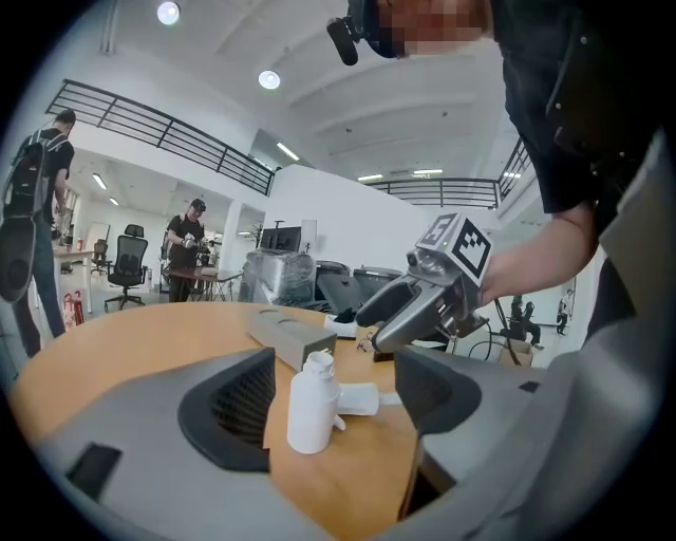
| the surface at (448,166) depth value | 4.99 metres. |
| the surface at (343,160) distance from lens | 6.29 metres. |
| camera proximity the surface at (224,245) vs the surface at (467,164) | The surface at (224,245). |
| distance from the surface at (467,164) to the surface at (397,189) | 3.54 metres. |
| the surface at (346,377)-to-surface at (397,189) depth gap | 4.01 metres. |
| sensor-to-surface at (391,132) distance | 4.35 metres. |
